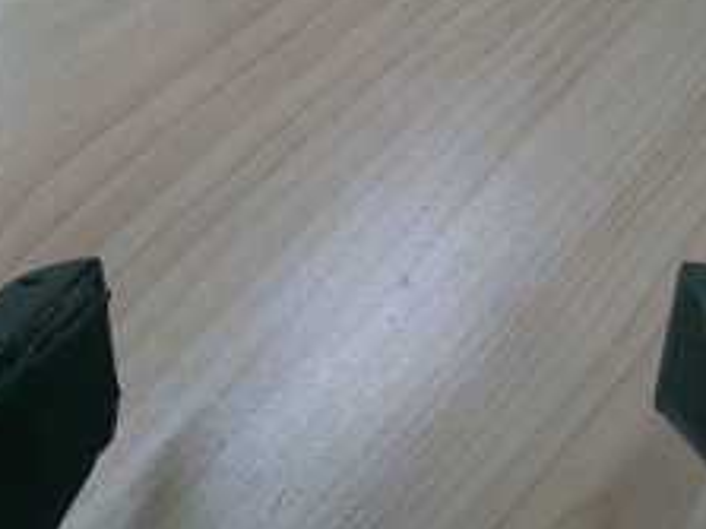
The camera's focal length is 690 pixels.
> Depth check: which is nearer the camera, the point at [4, 26] or the point at [96, 400]?
Closer: the point at [96, 400]
> what is distance of the point at [283, 277] to the camera
(in cm)
The depth is 14.1 centimeters.
> If I drew a straight line from the point at [96, 400] to the point at [283, 277], how long would it be, in cm?
The distance is about 5.6 centimeters.
> Compute the depth of the point at [485, 229] in camera coordinates. (in cm)
Looks like 14.9 centimeters.
> How far does the point at [508, 131] lie from the point of view of this shot, in cm?
16.4 centimeters from the camera.
